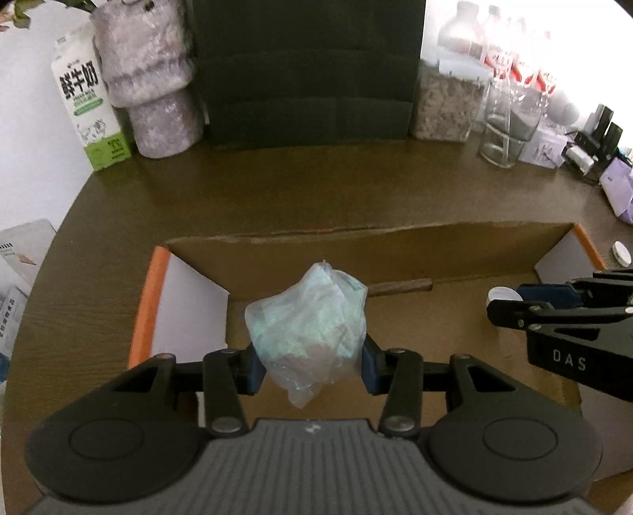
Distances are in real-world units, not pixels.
Operator: Judging from the image, how far is the spot at pixel (417, 50) from the spot at pixel (131, 253)? Reply in plain English.
Robot: Around 15.3 inches, point to point.
Operator: Which has the larger depth value, the spot at pixel (410, 288) or the spot at pixel (383, 498)? Reply in plain English.
Robot: Looks like the spot at pixel (410, 288).
Operator: How far from the spot at pixel (258, 346) is the spot at pixel (537, 155)? Reply in plain English.
Robot: Around 19.4 inches.
Operator: Tell me how far into the scene the spot at pixel (258, 346) sits, measured from the camera. Reply in plain English.
Robot: Around 4.7 inches.
Operator: Please tell me the depth of the spot at pixel (537, 155) as seen from the camera. Reply in plain English.
Robot: It's roughly 13.8 inches from the lens.
Operator: Which one is deeper in the image, the spot at pixel (131, 253) or the spot at pixel (213, 187)? Reply in plain English.
Robot: the spot at pixel (213, 187)
Operator: I want to know how far the spot at pixel (417, 50) is from the camera. Reply in plain English.
Robot: Depth: 10.2 inches.
